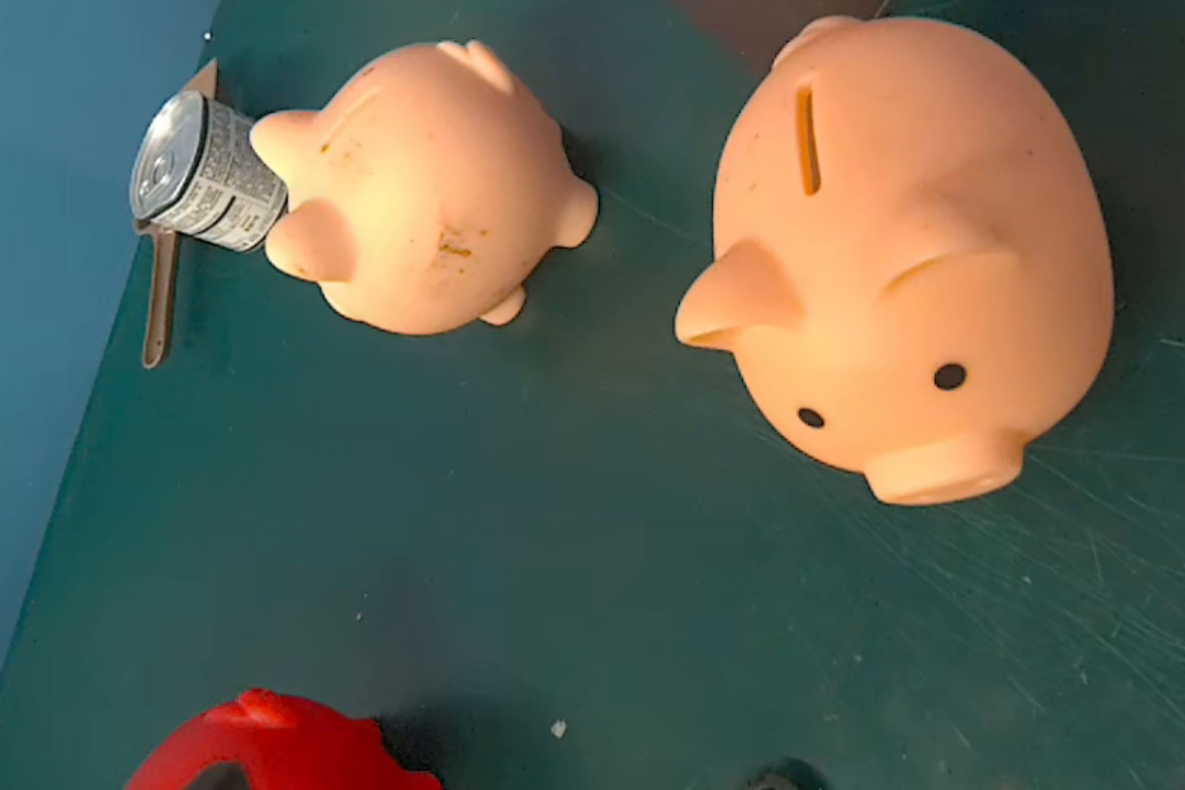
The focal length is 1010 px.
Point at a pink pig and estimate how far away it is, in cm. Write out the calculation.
Location: (909, 282)
Endpoints: (793, 442), (1028, 72)
Size in pixels = sqrt((1028 - 793)^2 + (442 - 72)^2) = 438 px
Actual size: about 10.5 cm
Distance = focal length * actual size / size in pixels = 1010 * 10.5 / 438 = 24.2 cm
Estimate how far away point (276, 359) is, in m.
0.567
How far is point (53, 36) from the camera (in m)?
0.720
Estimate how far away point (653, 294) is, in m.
0.410
